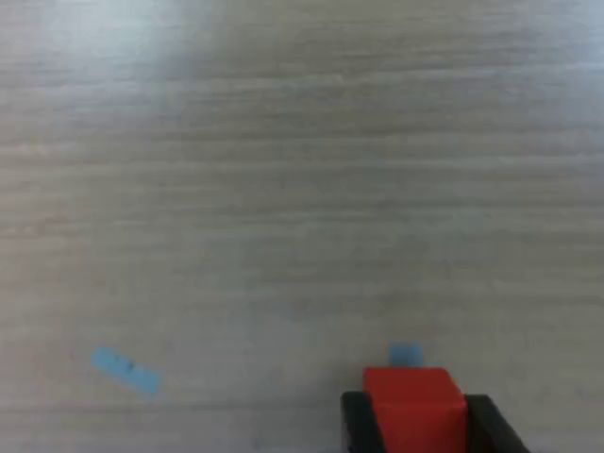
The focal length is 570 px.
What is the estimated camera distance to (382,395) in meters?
0.155

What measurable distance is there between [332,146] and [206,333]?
73 mm

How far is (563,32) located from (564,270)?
7.2 centimetres

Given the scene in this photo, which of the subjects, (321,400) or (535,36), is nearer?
(535,36)

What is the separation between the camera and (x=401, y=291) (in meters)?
0.185

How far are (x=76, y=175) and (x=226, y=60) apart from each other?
0.058 metres

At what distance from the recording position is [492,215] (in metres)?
0.180

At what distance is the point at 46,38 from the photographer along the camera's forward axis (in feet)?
0.561

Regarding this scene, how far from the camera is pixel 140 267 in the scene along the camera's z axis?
185 mm

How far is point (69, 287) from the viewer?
0.186 meters

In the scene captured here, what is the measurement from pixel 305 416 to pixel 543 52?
136 millimetres

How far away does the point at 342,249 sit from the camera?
18.3cm

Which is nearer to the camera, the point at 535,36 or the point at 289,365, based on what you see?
the point at 535,36

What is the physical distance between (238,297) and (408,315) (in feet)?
0.181

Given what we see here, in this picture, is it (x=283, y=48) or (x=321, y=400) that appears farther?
(x=321, y=400)

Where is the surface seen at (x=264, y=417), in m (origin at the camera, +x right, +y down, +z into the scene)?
(-0.012, 0.064, 0.194)

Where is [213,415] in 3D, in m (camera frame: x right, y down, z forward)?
(-0.029, 0.063, 0.195)

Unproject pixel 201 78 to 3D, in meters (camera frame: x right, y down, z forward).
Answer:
(-0.030, -0.045, 0.173)

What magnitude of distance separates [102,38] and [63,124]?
0.028 metres

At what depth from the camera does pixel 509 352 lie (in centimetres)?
18.9

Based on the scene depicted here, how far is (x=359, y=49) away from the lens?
6.72 inches
